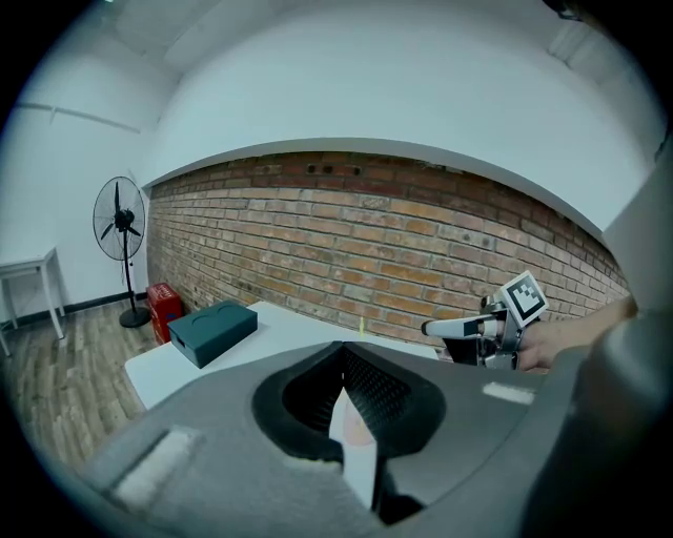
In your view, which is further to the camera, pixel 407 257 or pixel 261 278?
pixel 261 278

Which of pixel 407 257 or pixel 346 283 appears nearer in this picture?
pixel 407 257

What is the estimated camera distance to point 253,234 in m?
0.707

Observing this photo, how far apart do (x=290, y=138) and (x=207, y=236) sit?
0.778m

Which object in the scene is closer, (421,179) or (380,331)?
(421,179)

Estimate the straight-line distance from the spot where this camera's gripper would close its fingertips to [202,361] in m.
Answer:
0.418

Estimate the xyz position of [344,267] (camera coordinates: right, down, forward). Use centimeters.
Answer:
(2.5, -0.1, 60.9)

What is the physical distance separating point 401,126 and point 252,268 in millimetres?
832

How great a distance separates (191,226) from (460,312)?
1.598 meters

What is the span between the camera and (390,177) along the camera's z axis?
52.5cm

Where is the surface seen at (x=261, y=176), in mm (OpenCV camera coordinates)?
(-372, -447, 665)

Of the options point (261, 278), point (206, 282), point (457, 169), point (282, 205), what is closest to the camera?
point (457, 169)

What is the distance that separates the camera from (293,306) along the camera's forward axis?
686 mm

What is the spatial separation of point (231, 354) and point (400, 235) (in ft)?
2.147

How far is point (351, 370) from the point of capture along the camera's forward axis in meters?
0.090

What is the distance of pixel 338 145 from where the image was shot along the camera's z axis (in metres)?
0.475

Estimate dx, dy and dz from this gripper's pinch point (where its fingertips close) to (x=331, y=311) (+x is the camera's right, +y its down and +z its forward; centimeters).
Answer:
(-3.3, 12.8, 53.1)

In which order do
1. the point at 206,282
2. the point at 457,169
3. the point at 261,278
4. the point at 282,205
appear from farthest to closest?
1. the point at 206,282
2. the point at 261,278
3. the point at 282,205
4. the point at 457,169

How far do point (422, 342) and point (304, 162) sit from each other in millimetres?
894

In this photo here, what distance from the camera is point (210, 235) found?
0.803 metres

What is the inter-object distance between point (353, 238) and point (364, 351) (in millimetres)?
527

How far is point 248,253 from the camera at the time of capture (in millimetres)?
727

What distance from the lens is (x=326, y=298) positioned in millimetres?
641

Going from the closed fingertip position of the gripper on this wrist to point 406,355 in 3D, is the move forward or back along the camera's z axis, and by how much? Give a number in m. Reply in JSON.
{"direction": "back", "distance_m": 0.030}

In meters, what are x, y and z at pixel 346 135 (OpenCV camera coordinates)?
(0.027, -0.418, 0.413)

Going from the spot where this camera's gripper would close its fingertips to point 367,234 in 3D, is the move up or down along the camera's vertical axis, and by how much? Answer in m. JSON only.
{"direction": "up", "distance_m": 0.175}

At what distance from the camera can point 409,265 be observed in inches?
21.45
